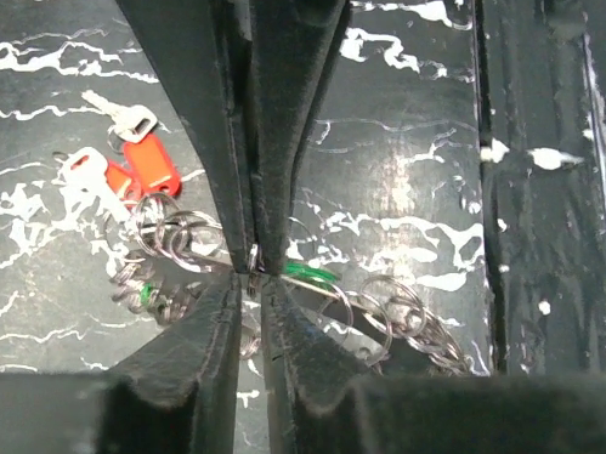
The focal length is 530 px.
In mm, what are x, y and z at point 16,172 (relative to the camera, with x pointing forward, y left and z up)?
(306, 176, 33)

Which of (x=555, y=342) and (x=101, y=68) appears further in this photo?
(x=101, y=68)

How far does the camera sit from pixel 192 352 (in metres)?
0.087

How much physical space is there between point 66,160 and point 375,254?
0.633ft

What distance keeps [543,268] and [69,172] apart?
28.2cm

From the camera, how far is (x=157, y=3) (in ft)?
0.282

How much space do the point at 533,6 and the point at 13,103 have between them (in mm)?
344

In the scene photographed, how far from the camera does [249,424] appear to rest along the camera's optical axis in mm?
278

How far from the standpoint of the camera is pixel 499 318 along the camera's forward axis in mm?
302

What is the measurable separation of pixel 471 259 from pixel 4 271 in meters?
0.269

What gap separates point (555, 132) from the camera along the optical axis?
33.3 centimetres

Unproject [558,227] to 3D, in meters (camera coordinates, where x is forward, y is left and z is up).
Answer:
(0.317, -0.147, 0.000)

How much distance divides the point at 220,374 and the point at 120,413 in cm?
5.1

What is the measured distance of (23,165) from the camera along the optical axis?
1.009 ft

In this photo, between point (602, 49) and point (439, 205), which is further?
point (602, 49)

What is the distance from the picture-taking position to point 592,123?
13.17 inches

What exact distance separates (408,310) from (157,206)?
0.155 metres

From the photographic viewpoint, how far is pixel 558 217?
31.9cm

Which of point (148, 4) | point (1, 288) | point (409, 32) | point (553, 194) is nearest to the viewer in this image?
point (148, 4)

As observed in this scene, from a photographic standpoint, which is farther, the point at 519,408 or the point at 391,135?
the point at 391,135

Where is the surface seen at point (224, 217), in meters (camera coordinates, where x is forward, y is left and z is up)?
(0.127, 0.019, 0.002)

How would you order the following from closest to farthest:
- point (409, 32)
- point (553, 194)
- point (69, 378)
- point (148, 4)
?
point (69, 378), point (148, 4), point (553, 194), point (409, 32)

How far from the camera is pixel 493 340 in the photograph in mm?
299
